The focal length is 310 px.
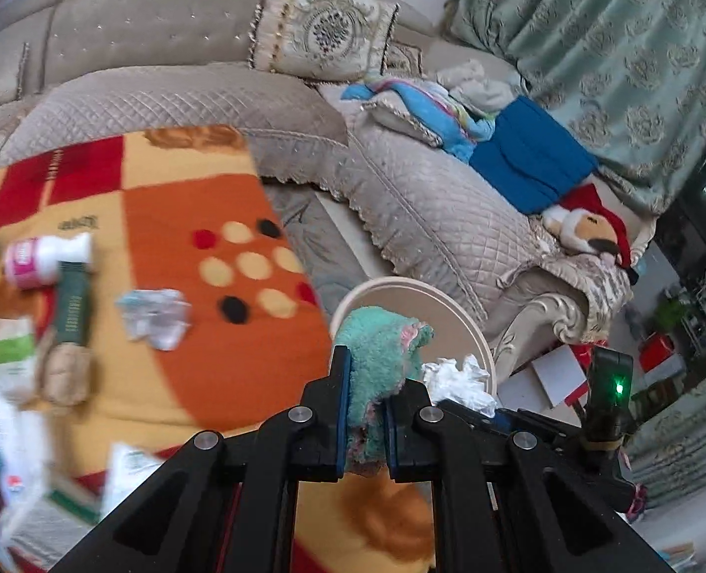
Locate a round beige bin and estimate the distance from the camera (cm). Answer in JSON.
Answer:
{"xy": [459, 319], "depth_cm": 47.3}

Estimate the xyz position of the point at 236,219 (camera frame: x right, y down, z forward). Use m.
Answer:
(-0.137, -0.078, 0.334)

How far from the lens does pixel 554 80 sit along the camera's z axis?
36.04 inches

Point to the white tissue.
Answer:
[459,381]

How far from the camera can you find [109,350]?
195mm

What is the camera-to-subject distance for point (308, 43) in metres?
1.042

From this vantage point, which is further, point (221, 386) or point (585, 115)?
point (585, 115)

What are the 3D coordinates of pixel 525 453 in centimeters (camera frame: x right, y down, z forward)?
(4.4, 4.3, 6.1)

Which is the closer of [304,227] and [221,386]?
[221,386]

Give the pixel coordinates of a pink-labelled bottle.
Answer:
[45, 257]

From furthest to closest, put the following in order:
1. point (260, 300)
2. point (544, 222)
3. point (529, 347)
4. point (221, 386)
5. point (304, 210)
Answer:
point (304, 210), point (544, 222), point (529, 347), point (260, 300), point (221, 386)

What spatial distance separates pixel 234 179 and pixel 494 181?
90.2 centimetres

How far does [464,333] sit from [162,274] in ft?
1.433

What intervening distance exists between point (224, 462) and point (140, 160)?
1.502 ft

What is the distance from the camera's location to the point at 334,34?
1.050 metres

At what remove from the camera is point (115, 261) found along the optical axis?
0.799ft

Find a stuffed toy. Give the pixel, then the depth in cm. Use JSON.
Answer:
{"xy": [591, 227], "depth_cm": 76.6}

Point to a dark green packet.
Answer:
(72, 307)

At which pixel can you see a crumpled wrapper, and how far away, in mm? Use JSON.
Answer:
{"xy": [157, 317], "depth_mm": 209}

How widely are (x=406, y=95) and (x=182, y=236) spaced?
3.121 ft

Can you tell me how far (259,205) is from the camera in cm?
36.3

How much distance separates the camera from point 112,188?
29.5 centimetres

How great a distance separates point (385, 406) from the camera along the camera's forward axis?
0.297ft
